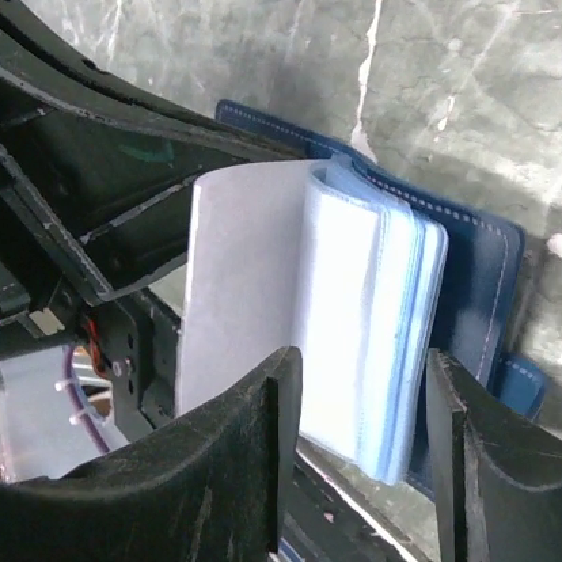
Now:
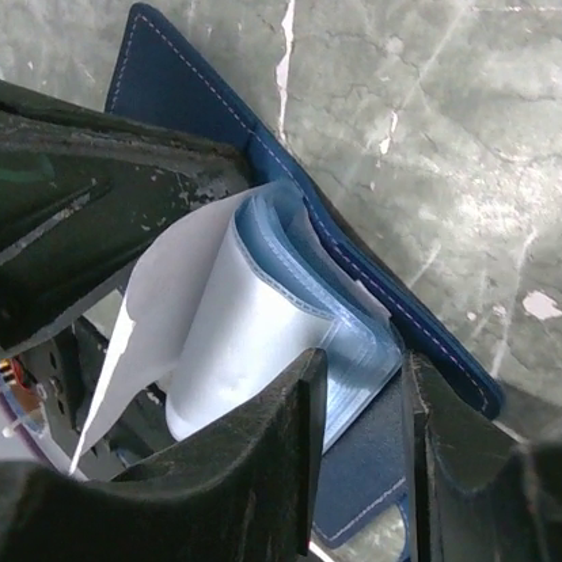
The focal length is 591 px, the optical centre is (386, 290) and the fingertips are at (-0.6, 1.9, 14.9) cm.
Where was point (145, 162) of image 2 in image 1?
[241, 155]
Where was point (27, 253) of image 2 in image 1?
[143, 216]
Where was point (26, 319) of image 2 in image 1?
[131, 269]
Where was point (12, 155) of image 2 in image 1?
[148, 138]
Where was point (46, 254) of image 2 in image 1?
[154, 220]
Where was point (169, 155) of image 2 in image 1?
[258, 152]
